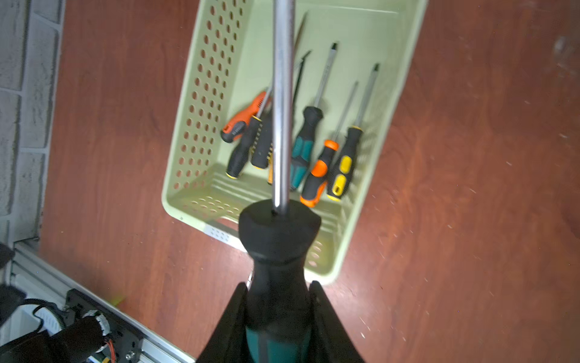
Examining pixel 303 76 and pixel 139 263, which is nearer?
pixel 303 76

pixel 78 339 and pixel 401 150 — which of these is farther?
pixel 78 339

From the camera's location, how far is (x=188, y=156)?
0.848 ft

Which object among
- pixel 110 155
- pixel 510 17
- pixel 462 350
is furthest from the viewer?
pixel 110 155

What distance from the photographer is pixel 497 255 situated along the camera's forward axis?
220mm

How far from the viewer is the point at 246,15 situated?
10.94 inches

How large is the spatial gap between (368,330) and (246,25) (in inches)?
16.19

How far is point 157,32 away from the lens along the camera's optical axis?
1.087 feet

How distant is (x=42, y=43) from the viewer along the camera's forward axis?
16.36 inches

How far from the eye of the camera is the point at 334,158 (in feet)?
0.835

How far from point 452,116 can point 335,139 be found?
127mm

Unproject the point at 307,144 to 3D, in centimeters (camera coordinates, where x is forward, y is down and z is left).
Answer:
(25.0, -4.0, -3.0)

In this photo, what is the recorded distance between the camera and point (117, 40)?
14.05 inches

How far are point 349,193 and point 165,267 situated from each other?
1.070ft

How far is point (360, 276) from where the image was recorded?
0.850ft

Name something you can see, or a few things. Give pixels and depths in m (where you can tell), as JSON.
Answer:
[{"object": "bin", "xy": [201, 103], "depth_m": 0.256}, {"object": "screwdriver", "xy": [277, 245]}]

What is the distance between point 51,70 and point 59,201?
248 millimetres

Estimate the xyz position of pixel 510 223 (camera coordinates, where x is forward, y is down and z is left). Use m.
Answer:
(0.216, 0.044, -0.243)
